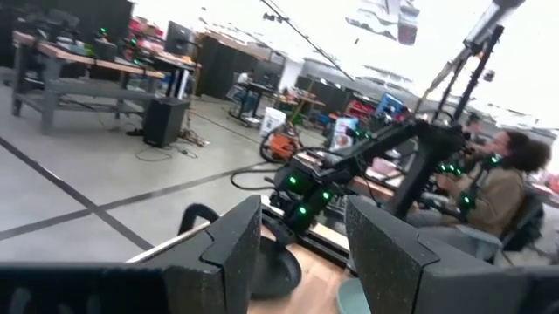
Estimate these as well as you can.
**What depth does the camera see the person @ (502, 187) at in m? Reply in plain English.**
In camera coordinates, the person @ (502, 187) has a depth of 1.66 m.

